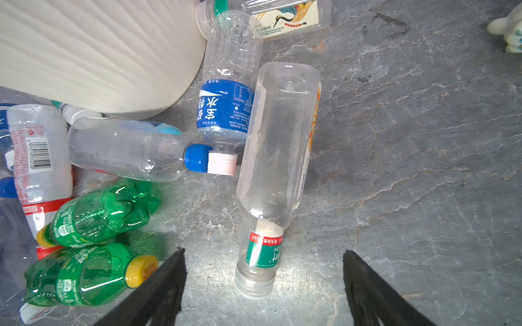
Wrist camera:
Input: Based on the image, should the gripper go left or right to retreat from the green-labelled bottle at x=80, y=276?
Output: right
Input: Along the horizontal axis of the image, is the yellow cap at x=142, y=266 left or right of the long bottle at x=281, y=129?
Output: left
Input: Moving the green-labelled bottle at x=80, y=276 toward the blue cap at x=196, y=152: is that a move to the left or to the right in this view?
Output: right
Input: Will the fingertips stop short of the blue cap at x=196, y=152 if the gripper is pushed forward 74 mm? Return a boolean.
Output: true
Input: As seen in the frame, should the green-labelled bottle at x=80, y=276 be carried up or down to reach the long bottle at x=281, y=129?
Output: up
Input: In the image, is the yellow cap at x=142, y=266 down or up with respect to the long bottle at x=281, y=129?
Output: down
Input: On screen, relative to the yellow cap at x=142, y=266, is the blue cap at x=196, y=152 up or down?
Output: up
